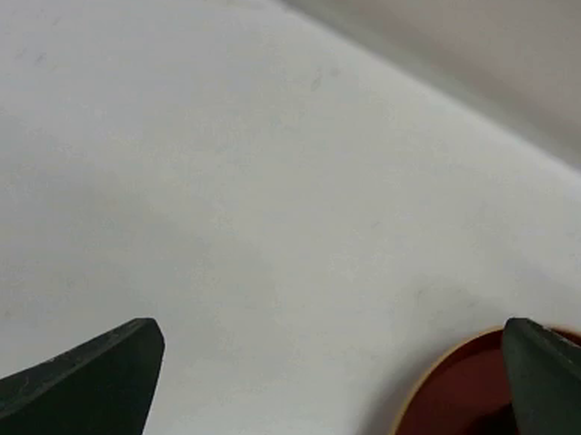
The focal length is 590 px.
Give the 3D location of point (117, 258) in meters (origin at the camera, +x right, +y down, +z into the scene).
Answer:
(-0.099, 0.024, 0.348)

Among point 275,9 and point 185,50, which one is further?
point 275,9

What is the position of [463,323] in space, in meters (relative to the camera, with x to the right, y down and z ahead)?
(0.123, 0.075, 0.403)

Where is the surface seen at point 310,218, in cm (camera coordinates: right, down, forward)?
(1.4, 0.1, 40.7)

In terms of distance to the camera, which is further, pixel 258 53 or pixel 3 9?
pixel 258 53

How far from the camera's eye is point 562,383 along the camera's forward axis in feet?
0.34

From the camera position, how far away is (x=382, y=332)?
37.8 centimetres

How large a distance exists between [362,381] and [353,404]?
0.052ft

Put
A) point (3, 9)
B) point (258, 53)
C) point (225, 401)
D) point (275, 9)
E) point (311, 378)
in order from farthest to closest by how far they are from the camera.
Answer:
point (275, 9) > point (258, 53) > point (3, 9) > point (311, 378) > point (225, 401)

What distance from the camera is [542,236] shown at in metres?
0.48

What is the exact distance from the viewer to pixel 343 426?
0.34 m

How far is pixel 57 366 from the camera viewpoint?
0.11 meters

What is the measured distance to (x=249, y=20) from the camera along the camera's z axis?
0.49 meters

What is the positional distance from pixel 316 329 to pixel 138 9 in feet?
0.90

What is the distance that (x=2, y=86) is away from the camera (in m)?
0.39

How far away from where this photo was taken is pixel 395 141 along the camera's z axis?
1.561 ft

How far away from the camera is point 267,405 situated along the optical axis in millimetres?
328

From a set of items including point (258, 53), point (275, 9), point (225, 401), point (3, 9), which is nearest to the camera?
point (225, 401)

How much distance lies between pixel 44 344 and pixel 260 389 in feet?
0.38

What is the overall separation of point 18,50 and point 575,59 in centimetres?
43.1

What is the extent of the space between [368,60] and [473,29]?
96 mm

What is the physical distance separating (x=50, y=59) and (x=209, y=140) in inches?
4.46

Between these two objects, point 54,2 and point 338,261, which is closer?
point 338,261
